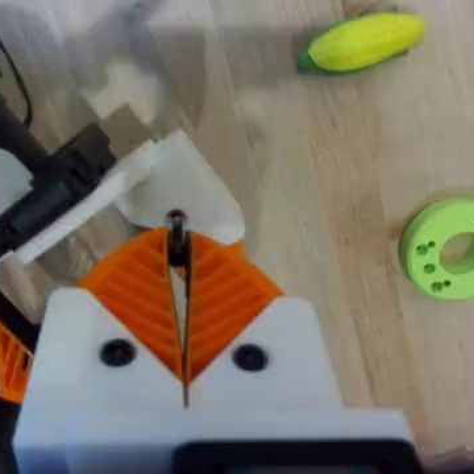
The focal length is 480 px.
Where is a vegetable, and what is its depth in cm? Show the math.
Location: (362, 44)
Endpoints: (297, 64), (423, 22)
Span in pixels = sqrt((423 - 297)^2 + (64 - 22)^2) = 133 px
Actual span: about 9.0 cm
Distance from the camera = focal length * actual span / span in pixels = 480 * 9.0 / 133 = 32.5 cm
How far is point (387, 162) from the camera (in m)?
0.391
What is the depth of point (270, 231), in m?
0.411
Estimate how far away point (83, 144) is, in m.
0.207
